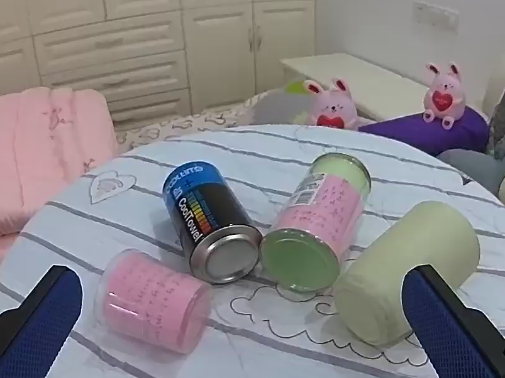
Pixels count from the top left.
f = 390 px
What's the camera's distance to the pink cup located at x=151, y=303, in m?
The camera is 0.244 m from the pink cup located at x=151, y=303.
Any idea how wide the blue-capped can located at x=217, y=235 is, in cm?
Just about 5.8 cm.
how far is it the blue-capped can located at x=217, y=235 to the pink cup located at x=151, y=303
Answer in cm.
Roughly 7.8 cm.
